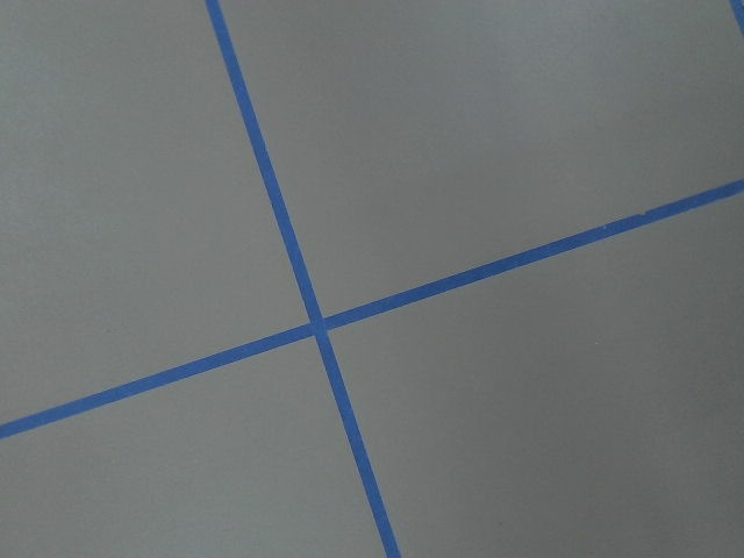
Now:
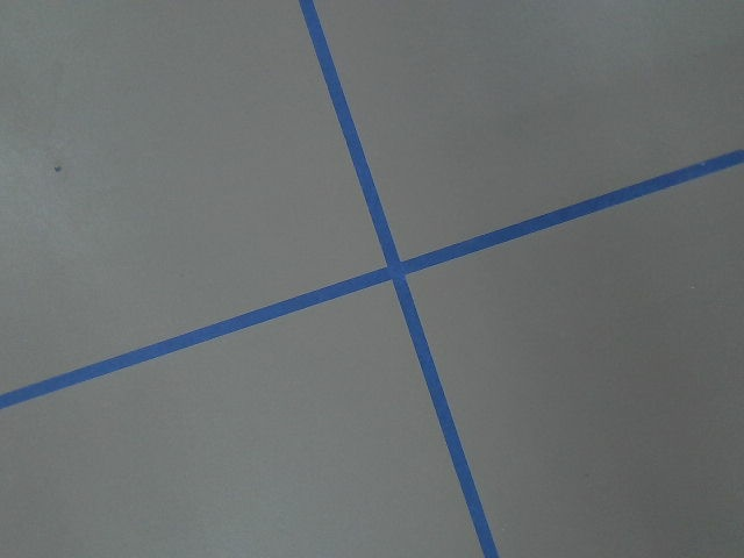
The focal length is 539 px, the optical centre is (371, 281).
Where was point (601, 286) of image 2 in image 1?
[512, 341]
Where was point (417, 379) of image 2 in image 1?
[339, 432]
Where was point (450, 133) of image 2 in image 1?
[370, 196]
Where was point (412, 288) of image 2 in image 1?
[333, 344]
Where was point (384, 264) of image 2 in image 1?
[307, 320]
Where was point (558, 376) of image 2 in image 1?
[472, 427]
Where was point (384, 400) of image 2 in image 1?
[306, 452]
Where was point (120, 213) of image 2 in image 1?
[47, 270]
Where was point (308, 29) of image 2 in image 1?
[236, 95]
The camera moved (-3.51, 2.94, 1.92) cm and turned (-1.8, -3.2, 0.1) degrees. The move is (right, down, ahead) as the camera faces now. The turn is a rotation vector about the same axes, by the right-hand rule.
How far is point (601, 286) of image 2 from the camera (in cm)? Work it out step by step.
Match in image 1: (512, 341)
Lens distortion: small
Corrected for the turn = (512, 341) rotated by (1.8, 3.2, -0.1) degrees = (544, 324)
Shift in x = 544 − 601 = -57 px
Pixels from centre = 544 − 371 = 173 px
Depth = (focal length × move right − pixels from centre × move ahead) / shift = (539 × (-3.51) − 173 × 1.92) / (-57) = (-1891.89 − 332.16) / (-57) = -2224.05 / (-57) = 39.0 cm
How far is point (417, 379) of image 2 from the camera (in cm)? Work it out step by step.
Match in image 1: (339, 432)
Lens distortion: small
Corrected for the turn = (339, 432) rotated by (1.8, 3.2, -0.1) degrees = (370, 414)
Shift in x = 370 − 417 = -47 px
Pixels from centre = 370 − 371 = -1 px
Depth = (focal length × move right − pixels from centre × move ahead) / shift = (539 × (-3.51) − (-1) × 1.92) / (-47) = (-1891.89 − (-1.92)) / (-47) = -1889.97 / (-47) = 40.2 cm
